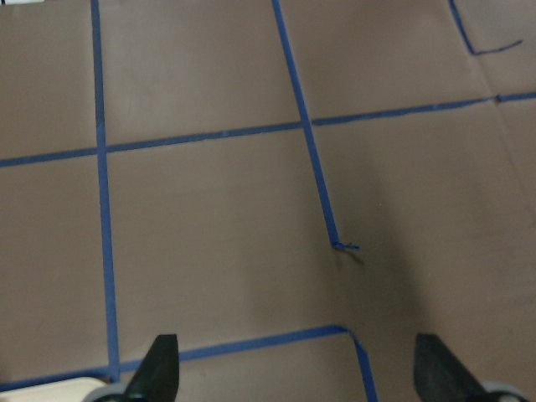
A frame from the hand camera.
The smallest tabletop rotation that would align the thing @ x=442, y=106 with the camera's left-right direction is 10 degrees.
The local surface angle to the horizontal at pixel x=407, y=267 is 0 degrees.
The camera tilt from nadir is 19 degrees.
